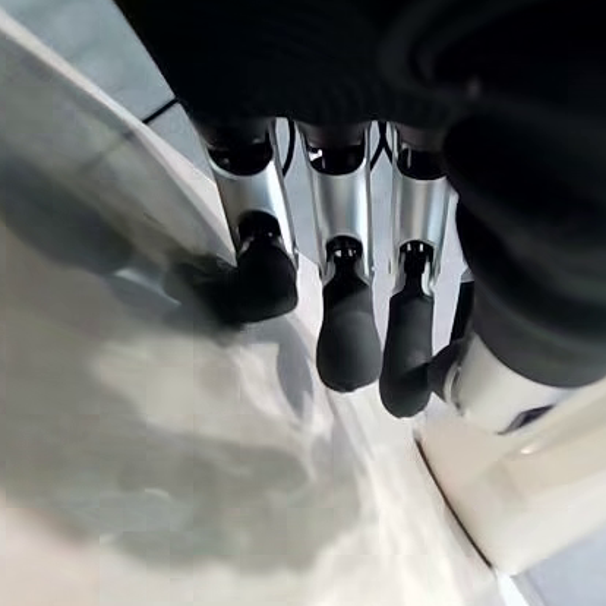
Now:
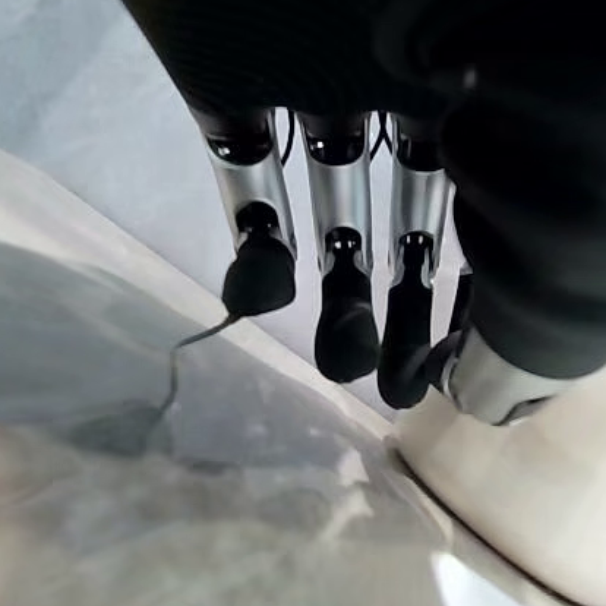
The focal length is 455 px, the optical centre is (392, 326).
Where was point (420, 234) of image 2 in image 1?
on the gripper
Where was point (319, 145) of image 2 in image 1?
on the gripper
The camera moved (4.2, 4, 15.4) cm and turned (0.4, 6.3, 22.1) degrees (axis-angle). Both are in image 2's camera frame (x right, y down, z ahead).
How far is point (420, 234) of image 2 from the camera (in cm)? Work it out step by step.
Match in image 1: it moves with the camera, so can't triangulate
Depth ≈ 12.9 cm
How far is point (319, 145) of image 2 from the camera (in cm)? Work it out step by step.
Match in image 1: it moves with the camera, so can't triangulate
Depth ≈ 10.9 cm
